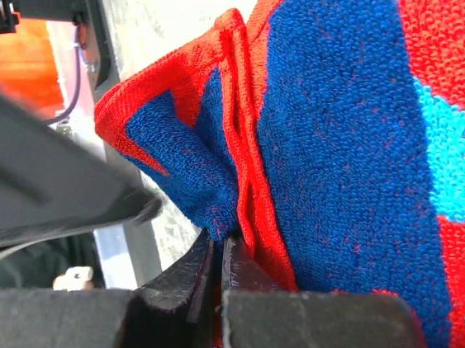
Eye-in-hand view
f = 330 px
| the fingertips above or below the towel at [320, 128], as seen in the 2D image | below |
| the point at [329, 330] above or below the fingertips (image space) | below |
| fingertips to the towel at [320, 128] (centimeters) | 8 |
